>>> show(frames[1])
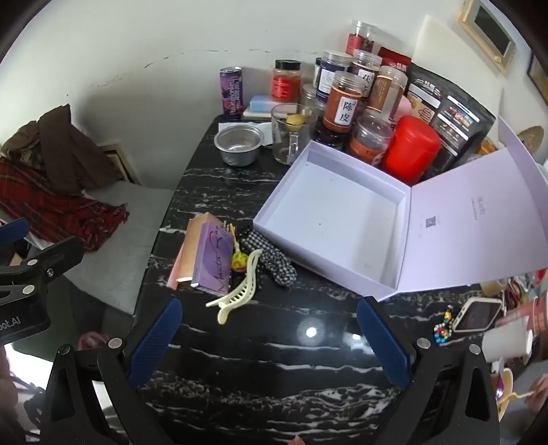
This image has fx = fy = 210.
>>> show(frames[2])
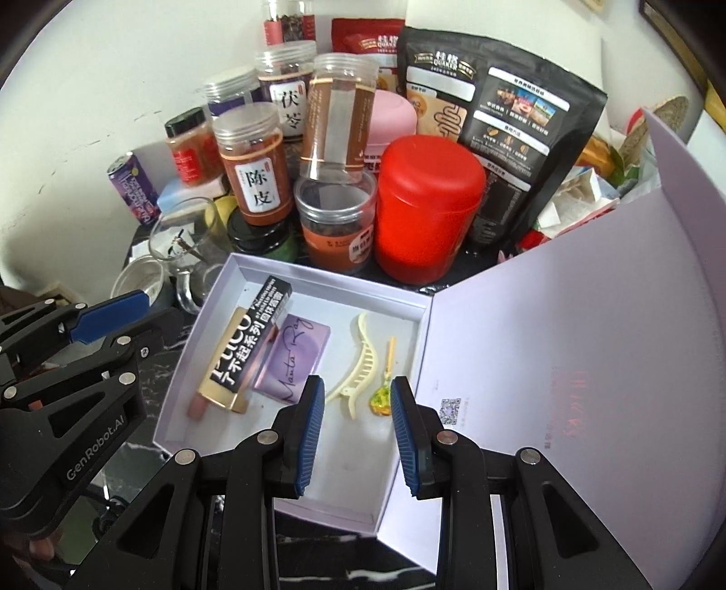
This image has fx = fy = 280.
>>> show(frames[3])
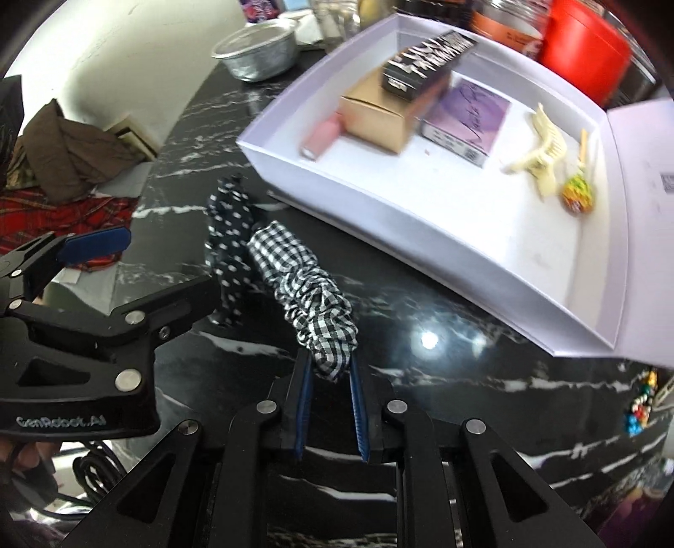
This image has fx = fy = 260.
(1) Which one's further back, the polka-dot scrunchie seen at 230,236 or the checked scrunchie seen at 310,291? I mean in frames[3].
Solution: the polka-dot scrunchie
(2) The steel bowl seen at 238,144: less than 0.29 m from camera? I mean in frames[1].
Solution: no
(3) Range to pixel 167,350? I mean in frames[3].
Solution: 0.161 m
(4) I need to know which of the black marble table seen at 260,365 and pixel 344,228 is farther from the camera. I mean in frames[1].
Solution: pixel 344,228
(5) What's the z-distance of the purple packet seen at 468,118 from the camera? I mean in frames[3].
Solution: 0.139 m
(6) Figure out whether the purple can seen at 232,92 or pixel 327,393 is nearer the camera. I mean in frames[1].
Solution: pixel 327,393
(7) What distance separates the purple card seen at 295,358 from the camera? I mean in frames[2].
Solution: 0.272 m
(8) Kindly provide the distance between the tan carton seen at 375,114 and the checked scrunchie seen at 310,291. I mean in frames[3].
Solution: 0.114 m
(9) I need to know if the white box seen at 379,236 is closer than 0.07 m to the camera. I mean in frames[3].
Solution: no
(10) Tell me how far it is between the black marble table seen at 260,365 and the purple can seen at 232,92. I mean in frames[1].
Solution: 0.569 m
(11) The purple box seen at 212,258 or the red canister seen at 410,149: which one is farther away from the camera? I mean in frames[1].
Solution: the red canister
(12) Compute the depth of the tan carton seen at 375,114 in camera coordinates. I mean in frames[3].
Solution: 0.131 m
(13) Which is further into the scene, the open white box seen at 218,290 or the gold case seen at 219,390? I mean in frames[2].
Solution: the open white box
